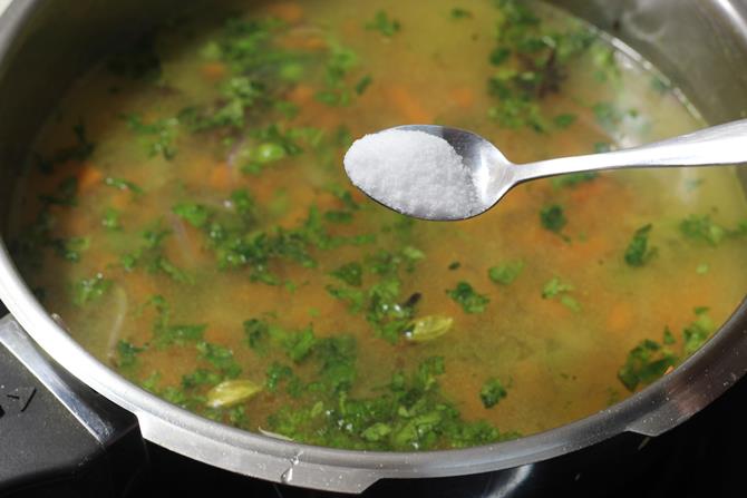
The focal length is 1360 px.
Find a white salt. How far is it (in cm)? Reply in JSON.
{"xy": [413, 174], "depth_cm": 36.6}
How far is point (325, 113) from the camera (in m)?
0.464
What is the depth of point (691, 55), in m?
0.470
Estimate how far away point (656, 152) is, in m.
0.352
